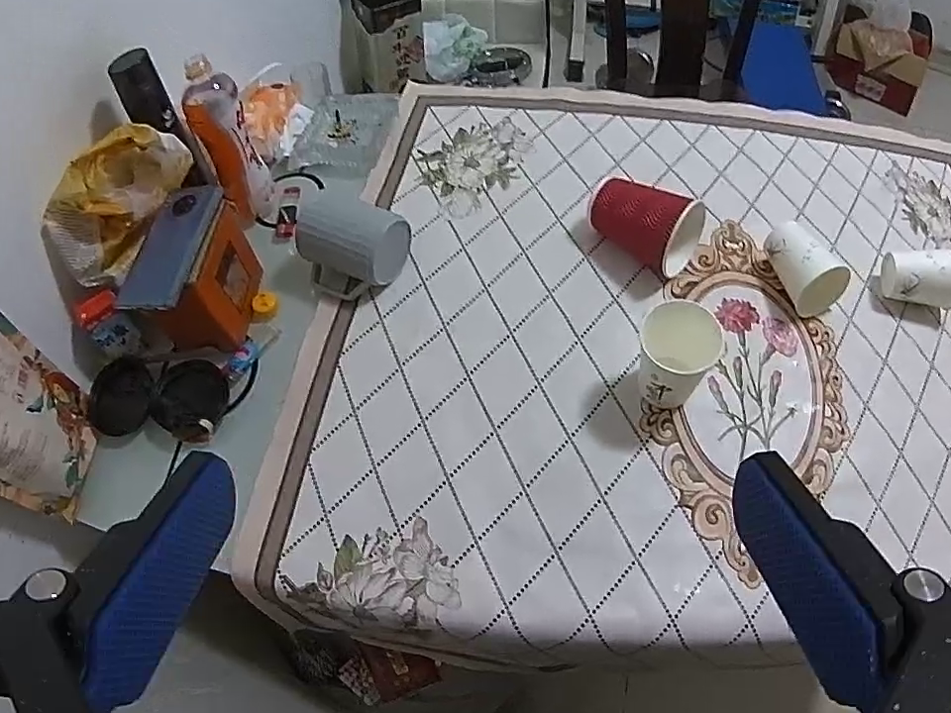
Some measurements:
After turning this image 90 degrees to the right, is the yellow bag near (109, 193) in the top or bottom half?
Top
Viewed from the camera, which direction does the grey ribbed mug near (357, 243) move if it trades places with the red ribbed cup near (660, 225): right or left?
Right
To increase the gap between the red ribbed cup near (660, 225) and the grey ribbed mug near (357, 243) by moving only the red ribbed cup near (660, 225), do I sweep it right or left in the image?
Right
